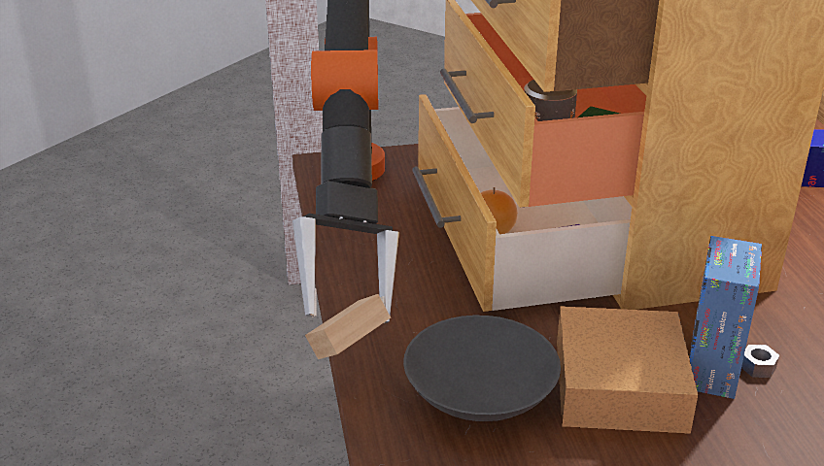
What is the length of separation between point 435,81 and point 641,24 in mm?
3056

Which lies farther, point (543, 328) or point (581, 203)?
point (581, 203)

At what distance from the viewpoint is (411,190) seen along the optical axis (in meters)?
1.635

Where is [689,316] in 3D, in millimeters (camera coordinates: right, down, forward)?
(368, 111, 1345)

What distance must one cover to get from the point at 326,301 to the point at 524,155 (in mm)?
348

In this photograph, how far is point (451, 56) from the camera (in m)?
1.519

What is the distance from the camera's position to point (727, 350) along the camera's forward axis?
117.4cm

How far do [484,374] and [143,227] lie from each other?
218.6cm

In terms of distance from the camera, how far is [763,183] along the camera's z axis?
1.294 m

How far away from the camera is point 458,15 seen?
1.452m

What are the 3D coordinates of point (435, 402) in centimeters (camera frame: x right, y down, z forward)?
(2.7, 18.9, 113.1)

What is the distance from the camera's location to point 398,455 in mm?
1126

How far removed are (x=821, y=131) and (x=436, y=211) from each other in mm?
691

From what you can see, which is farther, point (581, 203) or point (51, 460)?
point (51, 460)

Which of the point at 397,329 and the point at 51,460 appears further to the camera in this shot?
the point at 51,460

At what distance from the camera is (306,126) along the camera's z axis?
2678 mm

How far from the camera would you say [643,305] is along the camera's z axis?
53.48 inches
